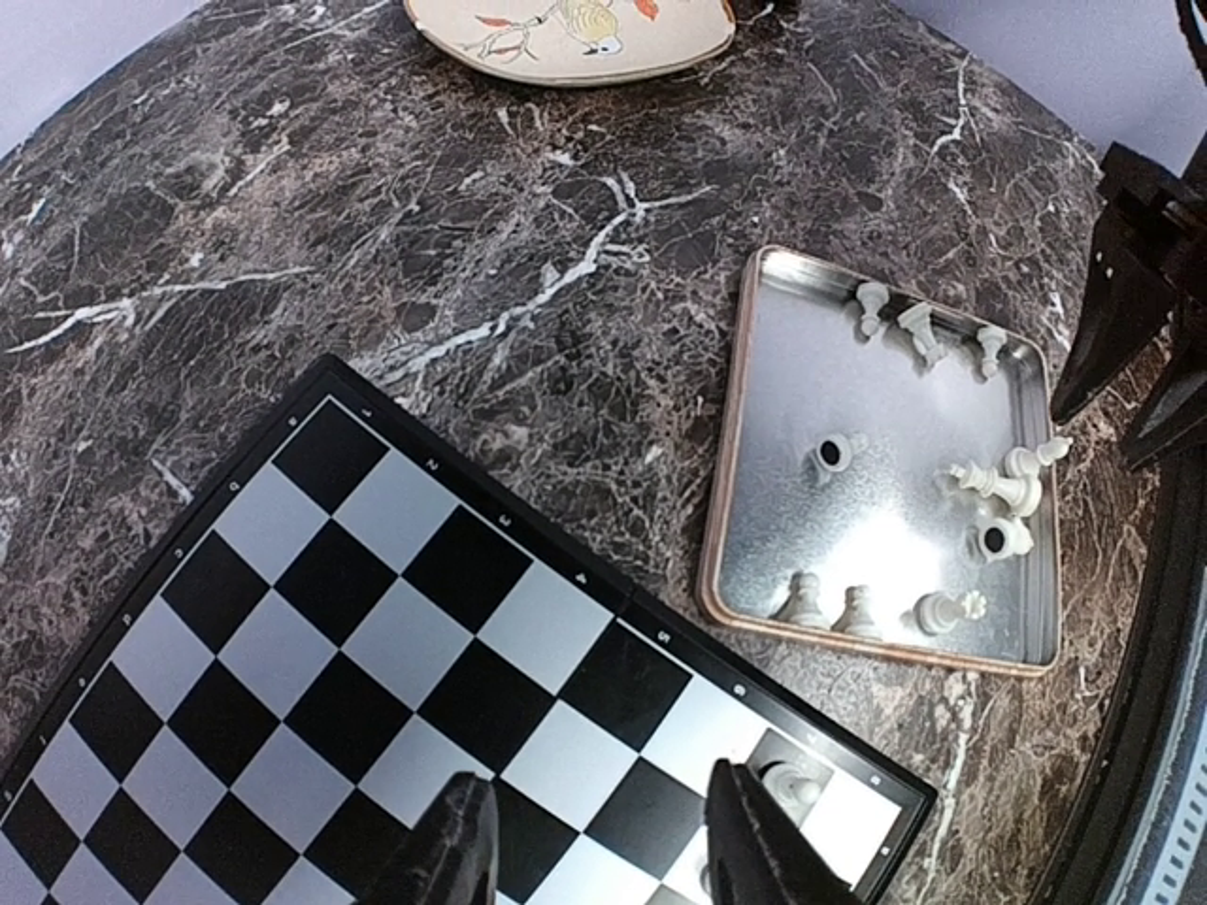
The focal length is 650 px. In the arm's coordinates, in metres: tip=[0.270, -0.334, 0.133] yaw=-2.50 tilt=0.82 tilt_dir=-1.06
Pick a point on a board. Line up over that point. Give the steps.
Board: at (359, 626)
Going straight down, the gripper lands at: (553, 755)
Offset right in the image ~ -0.063 m
Offset up in the image ~ 0.038 m
Image right, in the arm's axes = (cos(yaw), sin(yaw)) = (cos(-2.50), sin(-2.50)) = (-0.801, -0.598)
Image up, in the arm's axes = (-sin(yaw), cos(yaw)) = (0.598, -0.801)
Move = offset right * image right + offset up * image up = -0.063 * (-0.801, -0.598) + 0.038 * (0.598, -0.801) = (0.073, 0.007) m
Target = tip + move = (0.270, -0.334) + (0.073, 0.007) = (0.343, -0.327) m
Length of the move = sqrt(0.073**2 + 0.007**2) = 0.073 m
Lined up to begin with (within 0.02 m)? 0.073 >= 0.02, so no
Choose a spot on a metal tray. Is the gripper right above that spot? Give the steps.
Metal tray: at (891, 528)
Going straight down, the gripper lands at: (553, 755)
Offset right in the image ~ 0.138 m
Offset up in the image ~ 0.079 m
Image right, in the arm's axes = (cos(yaw), sin(yaw)) = (cos(-2.50), sin(-2.50)) = (-0.801, -0.598)
Image up, in the arm's axes = (-sin(yaw), cos(yaw)) = (0.598, -0.801)
Move = offset right * image right + offset up * image up = 0.138 * (-0.801, -0.598) + 0.079 * (0.598, -0.801) = (-0.063, -0.146) m
Target = tip + move = (0.270, -0.334) + (-0.063, -0.146) = (0.207, -0.480) m
Length of the move = sqrt((-0.063)**2 + (-0.146)**2) = 0.159 m
Lined up (within 0.02 m)? 0.159 >= 0.02, so no
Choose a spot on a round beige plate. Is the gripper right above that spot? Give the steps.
Round beige plate: at (538, 42)
Going straight down, the gripper lands at: (553, 755)
Offset right in the image ~ -0.015 m
Offset up in the image ~ 0.354 m
Image right, in the arm's axes = (cos(yaw), sin(yaw)) = (cos(-2.50), sin(-2.50)) = (-0.801, -0.598)
Image up, in the arm's axes = (-sin(yaw), cos(yaw)) = (0.598, -0.801)
Move = offset right * image right + offset up * image up = -0.015 * (-0.801, -0.598) + 0.354 * (0.598, -0.801) = (0.224, -0.275) m
Target = tip + move = (0.270, -0.334) + (0.224, -0.275) = (0.494, -0.609) m
Length of the move = sqrt(0.224**2 + (-0.275)**2) = 0.355 m
Lined up (within 0.02 m)? 0.355 >= 0.02, so no
